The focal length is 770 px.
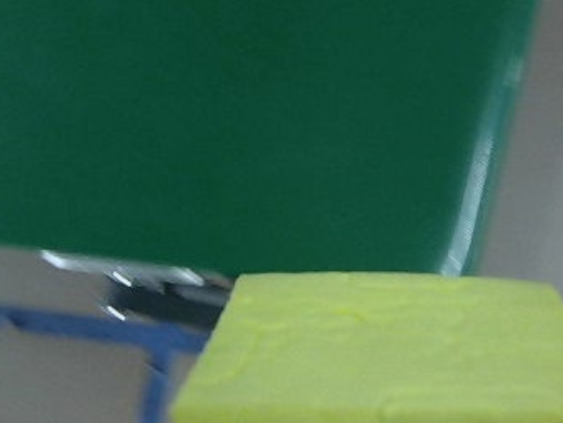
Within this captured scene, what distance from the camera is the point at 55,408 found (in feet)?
1.051

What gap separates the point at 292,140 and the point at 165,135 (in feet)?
0.126

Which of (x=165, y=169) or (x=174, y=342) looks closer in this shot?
(x=165, y=169)

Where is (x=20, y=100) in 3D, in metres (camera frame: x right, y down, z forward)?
(-0.076, -0.032, 0.228)

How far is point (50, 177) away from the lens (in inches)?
9.09

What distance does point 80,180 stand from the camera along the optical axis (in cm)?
23.2

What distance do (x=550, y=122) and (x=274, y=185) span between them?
0.133 metres

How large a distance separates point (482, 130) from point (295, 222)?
6.7 centimetres

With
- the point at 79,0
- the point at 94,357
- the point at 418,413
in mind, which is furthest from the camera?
the point at 94,357

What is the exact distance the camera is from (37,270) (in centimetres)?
30.8

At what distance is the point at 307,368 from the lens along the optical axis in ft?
0.359

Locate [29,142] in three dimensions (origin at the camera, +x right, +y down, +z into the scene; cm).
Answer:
(-7.3, -2.0, 23.0)

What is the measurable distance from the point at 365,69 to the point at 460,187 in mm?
50

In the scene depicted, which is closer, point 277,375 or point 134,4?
point 277,375

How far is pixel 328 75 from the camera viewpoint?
236 millimetres

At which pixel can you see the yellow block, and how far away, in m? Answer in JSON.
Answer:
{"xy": [412, 415], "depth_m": 0.098}

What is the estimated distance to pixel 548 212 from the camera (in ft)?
1.031

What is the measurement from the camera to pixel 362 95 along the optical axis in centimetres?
23.8
